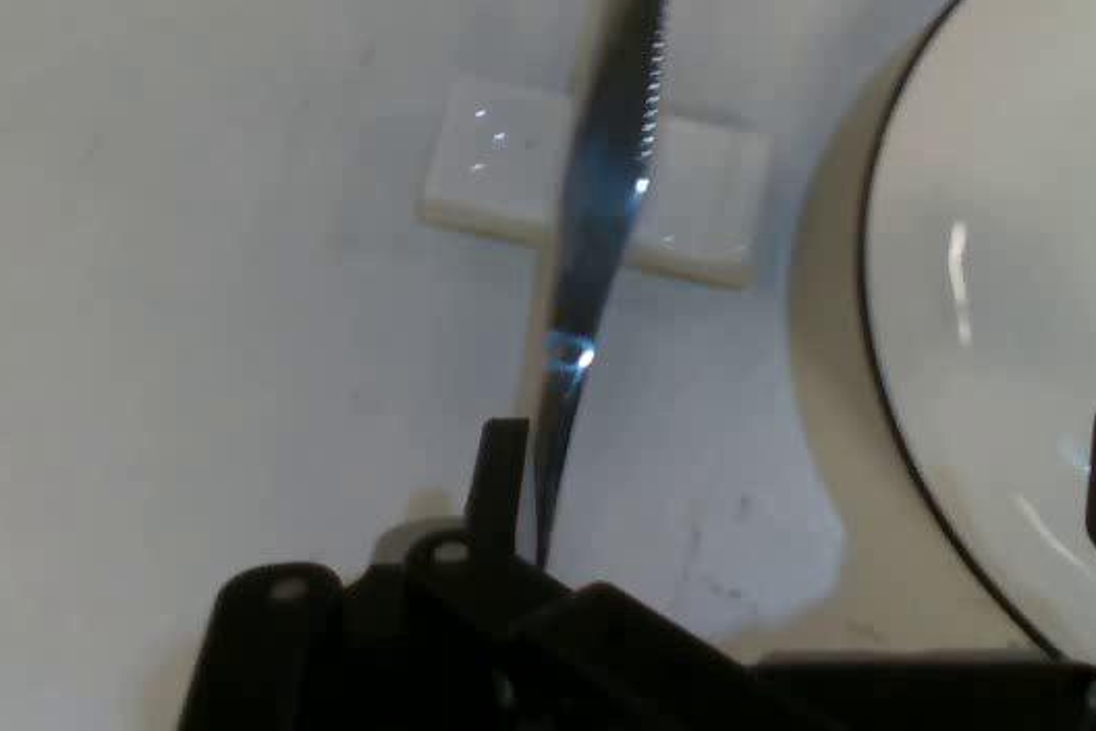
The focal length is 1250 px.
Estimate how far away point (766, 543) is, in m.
0.261
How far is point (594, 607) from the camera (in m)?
0.109
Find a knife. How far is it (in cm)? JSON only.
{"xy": [605, 185], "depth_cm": 26.9}
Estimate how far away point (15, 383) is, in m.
0.282
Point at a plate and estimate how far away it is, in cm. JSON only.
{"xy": [1053, 227], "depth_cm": 26.9}
